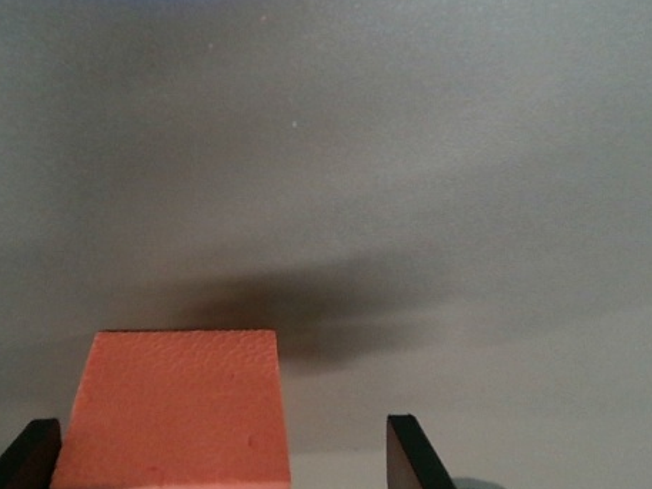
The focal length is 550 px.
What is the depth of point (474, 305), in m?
0.183
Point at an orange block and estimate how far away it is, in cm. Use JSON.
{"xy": [170, 476], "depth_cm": 13.4}
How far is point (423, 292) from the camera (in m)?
0.180
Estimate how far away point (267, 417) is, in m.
0.150
